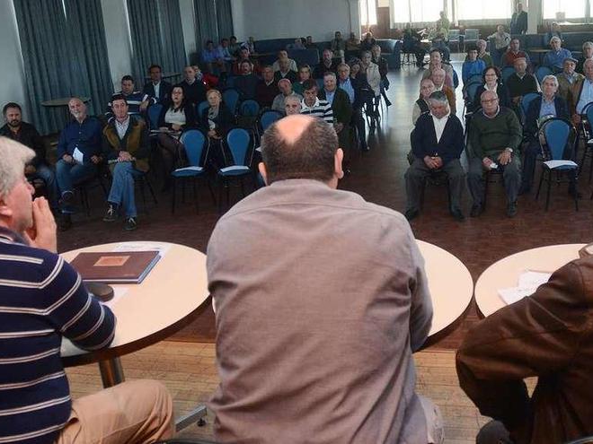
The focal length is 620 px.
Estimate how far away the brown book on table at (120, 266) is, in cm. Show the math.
Edges: (69, 262), (159, 260)
Actual size ≈ 34.1 cm
Size in the image = sqrt((159 - 69)^2 + (262 - 260)^2) = 90 px
Depth = focal length * actual size / size in the image = 620 * 34.1 / 90 = 234.9 cm
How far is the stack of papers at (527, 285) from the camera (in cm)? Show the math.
Edges: (505, 304), (548, 272)
Actual size ≈ 18.2 cm
Size in the image = sqrt((548 - 505)^2 + (304 - 272)^2) = 54 px
Depth = focal length * actual size / size in the image = 620 * 18.2 / 54 = 209.0 cm
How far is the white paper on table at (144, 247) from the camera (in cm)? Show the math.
Edges: (115, 244), (167, 250)
Actual size ≈ 22.3 cm
Size in the image = sqrt((167 - 115)^2 + (250 - 244)^2) = 52 px
Depth = focal length * actual size / size in the image = 620 * 22.3 / 52 = 265.9 cm
